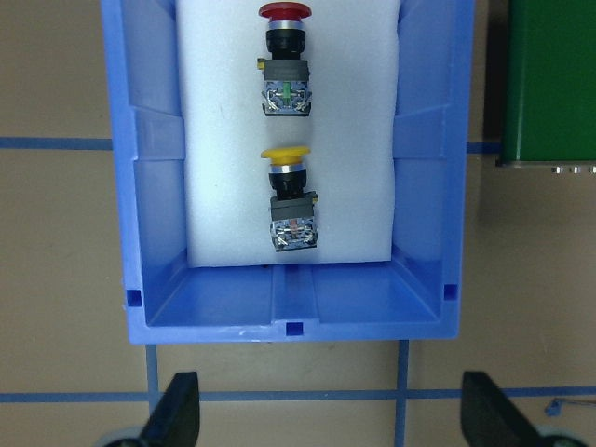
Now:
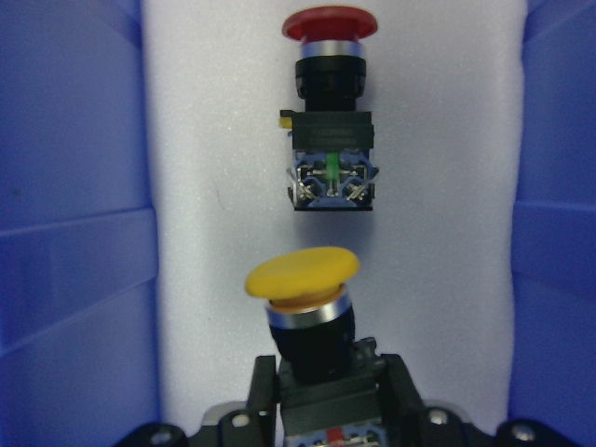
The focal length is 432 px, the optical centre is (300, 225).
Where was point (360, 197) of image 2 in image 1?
[302, 109]
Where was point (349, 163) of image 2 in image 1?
[295, 89]
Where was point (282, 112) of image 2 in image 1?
[259, 59]
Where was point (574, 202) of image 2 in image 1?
[411, 110]
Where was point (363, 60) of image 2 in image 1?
[304, 32]
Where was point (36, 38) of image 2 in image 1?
[141, 18]
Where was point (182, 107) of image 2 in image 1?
[199, 56]
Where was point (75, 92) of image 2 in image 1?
[152, 45]
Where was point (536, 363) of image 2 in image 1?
[400, 205]
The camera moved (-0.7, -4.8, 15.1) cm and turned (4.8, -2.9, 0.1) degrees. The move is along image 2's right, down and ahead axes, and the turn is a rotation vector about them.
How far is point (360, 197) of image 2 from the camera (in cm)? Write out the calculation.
Match in image 1: (302, 109)
Lens distortion: small
Corrected for the turn = (302, 109) rotated by (-4.8, 2.9, -0.1) degrees = (323, 147)
Shift in y = 147 − 197 = -50 px
Pixels from centre = 147 − 225 = -78 px
Depth = (focal length × move down − pixels from centre × move ahead) / shift = (432 × (-4.8) − (-78) × 15.1) / (-50) = (-2073.6 − (-1177.8)) / (-50) = -895.8 / (-50) = 17.9 cm
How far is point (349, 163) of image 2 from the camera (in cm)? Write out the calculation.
Match in image 1: (295, 89)
Lens distortion: small
Corrected for the turn = (295, 89) rotated by (-4.8, 2.9, -0.1) degrees = (317, 128)
Shift in y = 128 − 163 = -35 px
Pixels from centre = 128 − 225 = -97 px
Depth = (focal length × move down − pixels from centre × move ahead) / shift = (432 × (-4.8) − (-97) × 15.1) / (-35) = (-2073.6 − (-1464.7)) / (-35) = -608.9 / (-35) = 17.4 cm
